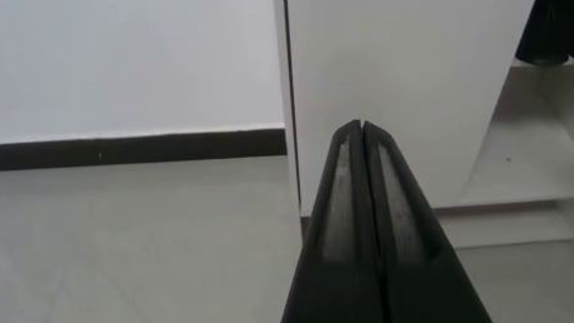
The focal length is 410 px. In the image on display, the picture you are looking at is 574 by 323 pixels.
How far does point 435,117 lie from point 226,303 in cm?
35.0

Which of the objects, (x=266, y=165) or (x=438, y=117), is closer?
(x=438, y=117)

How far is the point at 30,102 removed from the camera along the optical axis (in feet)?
2.003

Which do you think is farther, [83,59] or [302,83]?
[83,59]

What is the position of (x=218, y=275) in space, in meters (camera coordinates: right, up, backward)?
(-0.090, -0.153, -0.561)

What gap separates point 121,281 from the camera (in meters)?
0.565

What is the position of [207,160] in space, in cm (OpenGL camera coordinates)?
(-12.7, 0.1, -67.8)

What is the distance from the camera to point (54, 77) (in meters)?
0.585

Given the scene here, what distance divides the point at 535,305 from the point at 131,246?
0.558m

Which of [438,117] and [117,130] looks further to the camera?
[117,130]

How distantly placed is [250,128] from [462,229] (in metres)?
0.353

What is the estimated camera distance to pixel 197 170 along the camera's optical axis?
26.33 inches

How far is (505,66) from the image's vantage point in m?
0.344

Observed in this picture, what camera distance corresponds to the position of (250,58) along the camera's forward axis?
0.568 metres

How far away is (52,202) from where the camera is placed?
25.66 inches

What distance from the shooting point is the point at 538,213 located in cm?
57.6

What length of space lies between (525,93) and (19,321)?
76.4cm
